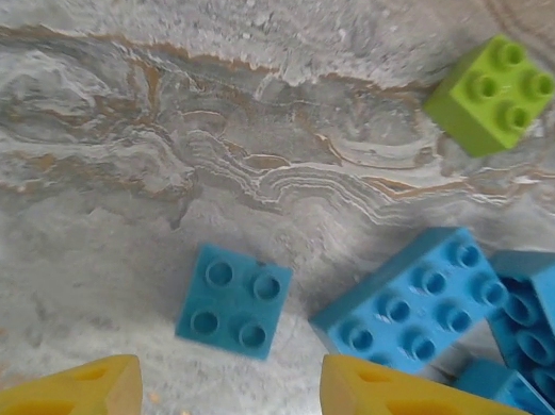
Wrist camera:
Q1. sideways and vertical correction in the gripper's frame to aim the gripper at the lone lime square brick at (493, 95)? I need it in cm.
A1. Right by 9.4 cm; up by 4.9 cm.

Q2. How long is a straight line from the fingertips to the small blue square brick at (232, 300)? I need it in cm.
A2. ~4.4 cm.

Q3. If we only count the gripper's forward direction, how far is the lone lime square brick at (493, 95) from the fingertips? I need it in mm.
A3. ~85 mm.

